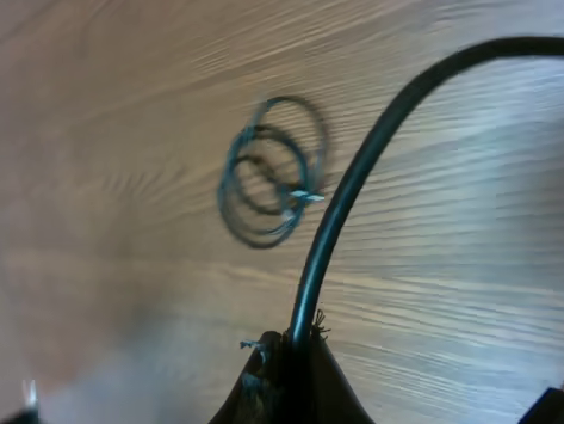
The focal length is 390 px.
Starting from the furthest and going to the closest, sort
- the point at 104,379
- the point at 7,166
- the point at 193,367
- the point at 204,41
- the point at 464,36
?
the point at 7,166
the point at 104,379
the point at 193,367
the point at 204,41
the point at 464,36

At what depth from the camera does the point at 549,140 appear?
251mm

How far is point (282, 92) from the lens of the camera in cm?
36.8

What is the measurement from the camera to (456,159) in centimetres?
28.9

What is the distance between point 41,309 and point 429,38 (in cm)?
86.1

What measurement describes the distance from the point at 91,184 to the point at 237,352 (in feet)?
1.111

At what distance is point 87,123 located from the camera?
0.572 metres

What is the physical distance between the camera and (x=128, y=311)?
1.999 ft

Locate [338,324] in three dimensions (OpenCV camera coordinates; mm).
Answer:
(56, 111, 383)

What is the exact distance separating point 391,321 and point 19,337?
0.917m

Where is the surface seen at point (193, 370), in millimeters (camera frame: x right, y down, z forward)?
(-121, 220, 541)

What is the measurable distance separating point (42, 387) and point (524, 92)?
3.482 ft

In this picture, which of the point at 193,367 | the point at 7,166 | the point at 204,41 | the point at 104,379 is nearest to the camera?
the point at 204,41

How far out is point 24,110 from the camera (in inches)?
26.72

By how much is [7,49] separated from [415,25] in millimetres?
696

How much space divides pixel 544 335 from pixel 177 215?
1.322 ft

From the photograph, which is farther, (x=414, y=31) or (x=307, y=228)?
(x=307, y=228)

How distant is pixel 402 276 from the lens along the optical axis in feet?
1.094

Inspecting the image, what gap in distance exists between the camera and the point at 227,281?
0.464m

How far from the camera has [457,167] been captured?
289 millimetres

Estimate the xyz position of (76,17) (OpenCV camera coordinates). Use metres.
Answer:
(-0.280, -0.266, 0.539)

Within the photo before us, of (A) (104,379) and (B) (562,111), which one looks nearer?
(B) (562,111)

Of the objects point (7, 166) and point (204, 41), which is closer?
point (204, 41)
